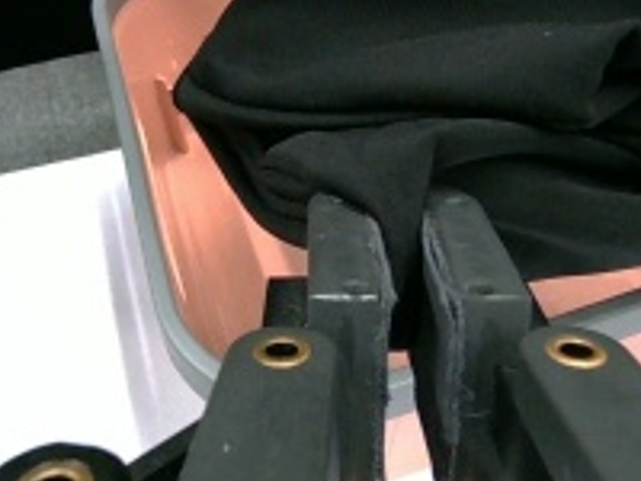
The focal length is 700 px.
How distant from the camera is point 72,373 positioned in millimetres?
250

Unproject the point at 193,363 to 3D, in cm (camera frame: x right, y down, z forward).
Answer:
(-2.7, 2.6, 14.9)

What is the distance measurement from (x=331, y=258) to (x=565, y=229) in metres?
0.047

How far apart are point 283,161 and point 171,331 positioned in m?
0.057

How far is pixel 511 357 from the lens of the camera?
0.075 m

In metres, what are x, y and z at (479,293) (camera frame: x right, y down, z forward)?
(0.018, 0.006, 0.077)

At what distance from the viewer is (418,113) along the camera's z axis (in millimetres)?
116

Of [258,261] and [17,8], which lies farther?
[17,8]

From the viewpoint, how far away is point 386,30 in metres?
0.131

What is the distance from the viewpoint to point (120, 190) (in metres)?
0.304

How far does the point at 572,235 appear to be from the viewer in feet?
0.373

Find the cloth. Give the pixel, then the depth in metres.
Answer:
(613, 84), 0.116 metres

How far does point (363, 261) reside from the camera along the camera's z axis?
85mm

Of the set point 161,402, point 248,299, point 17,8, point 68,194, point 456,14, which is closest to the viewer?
point 456,14

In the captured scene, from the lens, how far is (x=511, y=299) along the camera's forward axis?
7.6 centimetres

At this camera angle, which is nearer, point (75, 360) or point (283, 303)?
point (283, 303)

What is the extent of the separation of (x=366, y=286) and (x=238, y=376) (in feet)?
0.065

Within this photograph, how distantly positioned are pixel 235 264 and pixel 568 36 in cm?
18.1
